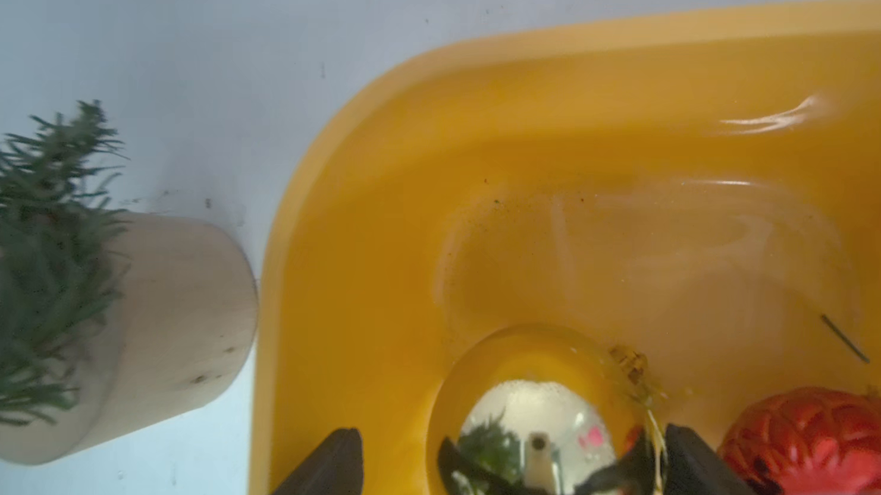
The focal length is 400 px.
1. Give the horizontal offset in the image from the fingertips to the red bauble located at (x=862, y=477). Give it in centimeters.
7.3 cm to the right.
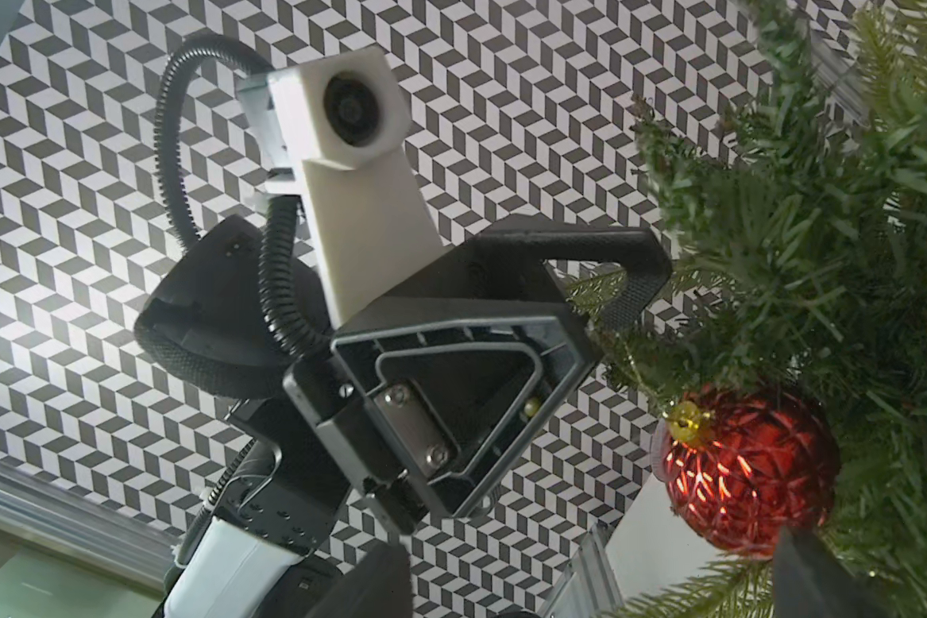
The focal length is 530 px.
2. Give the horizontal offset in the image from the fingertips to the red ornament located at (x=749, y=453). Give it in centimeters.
5.3 cm to the right.
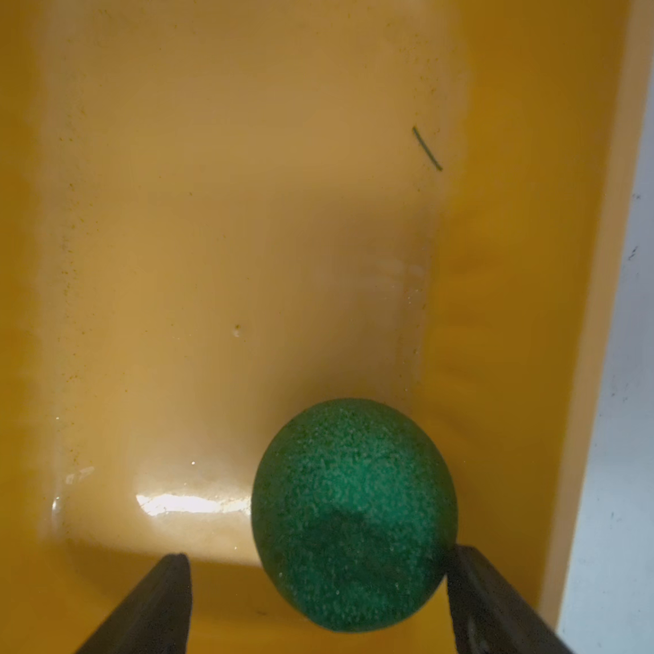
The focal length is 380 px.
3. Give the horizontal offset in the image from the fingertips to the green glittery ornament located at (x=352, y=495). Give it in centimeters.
1.1 cm to the right.
